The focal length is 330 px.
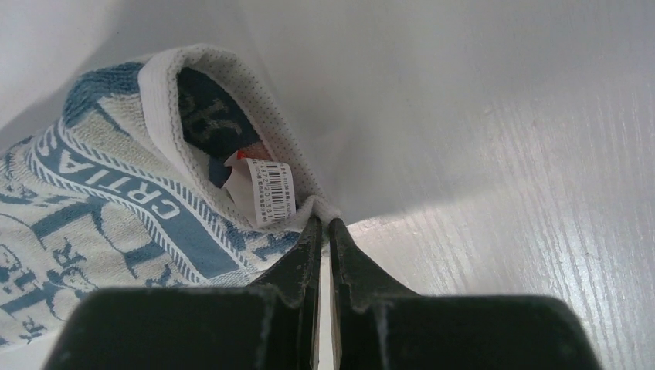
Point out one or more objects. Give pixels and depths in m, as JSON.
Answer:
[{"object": "hem", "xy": [321, 206], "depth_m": 0.146}, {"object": "paper label", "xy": [266, 192], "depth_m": 0.138}]

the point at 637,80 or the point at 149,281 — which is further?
the point at 149,281

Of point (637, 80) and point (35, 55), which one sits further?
point (35, 55)

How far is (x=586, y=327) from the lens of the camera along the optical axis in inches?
5.88

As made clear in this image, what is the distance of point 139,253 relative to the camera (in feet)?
0.637

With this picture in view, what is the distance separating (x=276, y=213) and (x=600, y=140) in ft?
0.396

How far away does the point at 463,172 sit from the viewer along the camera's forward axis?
4.97 inches

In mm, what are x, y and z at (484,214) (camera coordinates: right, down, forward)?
(62, 12, 133)

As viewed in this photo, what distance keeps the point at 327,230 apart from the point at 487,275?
76 mm

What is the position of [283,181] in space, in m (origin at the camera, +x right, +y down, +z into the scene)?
(-0.019, -0.002, 0.138)

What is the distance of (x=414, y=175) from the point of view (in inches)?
5.16

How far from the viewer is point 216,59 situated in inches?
4.54

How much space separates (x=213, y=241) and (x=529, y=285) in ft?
0.470

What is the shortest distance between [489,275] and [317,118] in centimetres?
10.2

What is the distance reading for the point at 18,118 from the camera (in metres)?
0.162

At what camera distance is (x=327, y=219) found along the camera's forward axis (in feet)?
0.453

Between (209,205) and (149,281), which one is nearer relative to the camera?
(209,205)

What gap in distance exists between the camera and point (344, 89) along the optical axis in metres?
0.120
